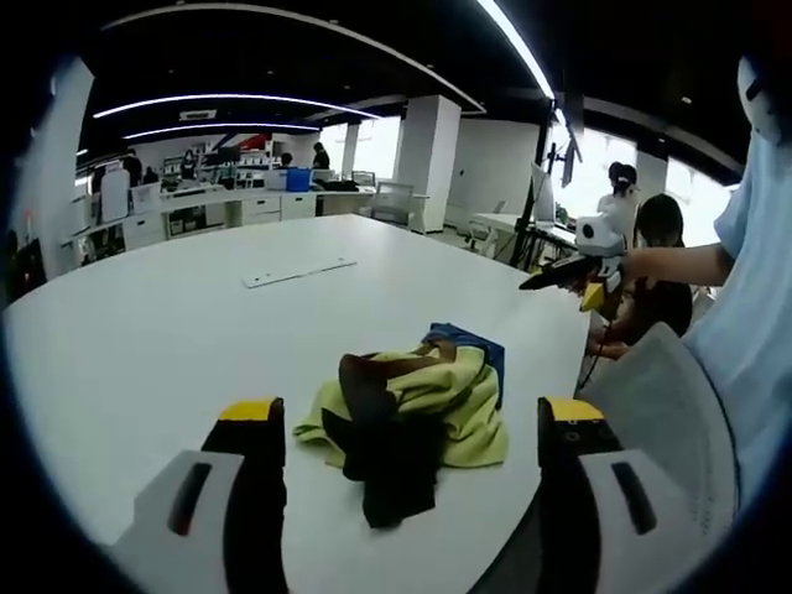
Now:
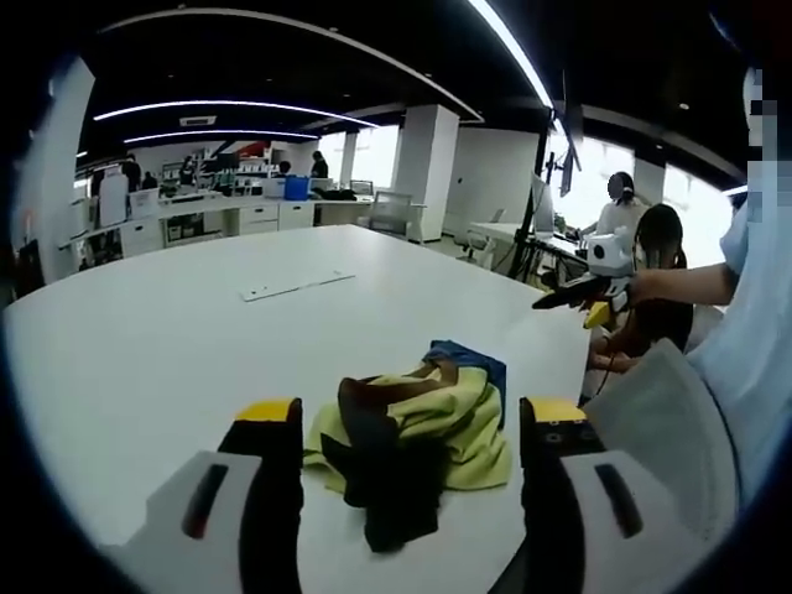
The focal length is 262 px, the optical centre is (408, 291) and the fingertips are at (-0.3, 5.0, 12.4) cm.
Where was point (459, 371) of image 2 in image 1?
[457, 350]
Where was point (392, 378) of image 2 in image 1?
[392, 354]
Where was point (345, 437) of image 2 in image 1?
[346, 411]
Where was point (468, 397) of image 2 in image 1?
[465, 374]
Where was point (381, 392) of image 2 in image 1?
[381, 368]
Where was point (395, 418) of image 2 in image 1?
[394, 393]
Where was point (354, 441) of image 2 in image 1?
[354, 415]
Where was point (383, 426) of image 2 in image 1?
[382, 400]
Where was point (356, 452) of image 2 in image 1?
[356, 426]
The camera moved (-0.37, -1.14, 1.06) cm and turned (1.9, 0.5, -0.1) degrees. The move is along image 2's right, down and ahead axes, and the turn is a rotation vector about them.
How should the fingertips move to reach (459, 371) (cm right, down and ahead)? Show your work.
In image 1: (457, 350)
Lens distortion: too large to triangulate
Depth: about 28.5 cm
Right of the camera: about 5.9 cm
Down from the camera: about 9.2 cm
Offset = (right, down, depth) - fingertips = (5.9, 9.2, 28.5) - (-0.3, 5.0, 12.4) = (6.2, 4.2, 16.1) cm
Is that point where the fingertips would close? no
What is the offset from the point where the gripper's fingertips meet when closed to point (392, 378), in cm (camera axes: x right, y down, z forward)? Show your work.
In image 1: (392, 354)
Lens distortion: too large to triangulate
Depth: about 24.6 cm
Right of the camera: about -1.5 cm
Down from the camera: about 8.5 cm
Offset = (right, down, depth) - fingertips = (-1.5, 8.5, 24.6) - (-0.3, 5.0, 12.4) = (-1.2, 3.5, 12.2) cm
Is that point where the fingertips would close? no
